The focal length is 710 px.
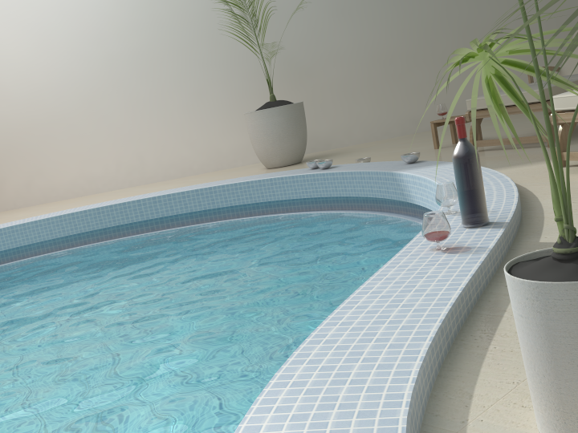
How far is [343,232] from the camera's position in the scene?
16.2 ft

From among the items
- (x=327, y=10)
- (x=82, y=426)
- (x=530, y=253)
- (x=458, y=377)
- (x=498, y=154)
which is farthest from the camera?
(x=327, y=10)

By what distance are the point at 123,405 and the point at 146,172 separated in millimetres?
6471

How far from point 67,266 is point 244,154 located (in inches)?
141

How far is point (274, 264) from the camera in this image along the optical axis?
4.36 metres

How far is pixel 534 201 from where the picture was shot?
3523 mm

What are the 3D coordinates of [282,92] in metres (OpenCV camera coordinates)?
(-0.08, -1.50, 8.63)

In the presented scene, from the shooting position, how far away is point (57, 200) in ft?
29.1

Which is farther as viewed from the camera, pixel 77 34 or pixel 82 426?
pixel 77 34

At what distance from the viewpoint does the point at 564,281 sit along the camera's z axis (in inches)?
49.6

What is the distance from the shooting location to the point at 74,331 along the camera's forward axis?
12.0 ft

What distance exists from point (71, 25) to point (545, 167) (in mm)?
6186

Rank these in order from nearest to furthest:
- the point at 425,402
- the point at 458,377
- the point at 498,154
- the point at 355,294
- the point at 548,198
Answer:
the point at 425,402, the point at 458,377, the point at 355,294, the point at 548,198, the point at 498,154

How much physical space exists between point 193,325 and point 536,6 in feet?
8.22

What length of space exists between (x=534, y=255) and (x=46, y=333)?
9.63 ft

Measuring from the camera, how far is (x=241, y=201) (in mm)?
6285

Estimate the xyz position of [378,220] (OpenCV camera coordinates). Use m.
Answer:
(0.63, 0.03, 5.11)

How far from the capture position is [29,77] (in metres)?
8.63

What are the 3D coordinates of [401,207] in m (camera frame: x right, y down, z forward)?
(0.81, -0.07, 5.21)

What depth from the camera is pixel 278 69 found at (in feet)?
28.2

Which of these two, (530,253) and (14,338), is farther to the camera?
(14,338)

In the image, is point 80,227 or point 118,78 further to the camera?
point 118,78

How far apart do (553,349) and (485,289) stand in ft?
3.45
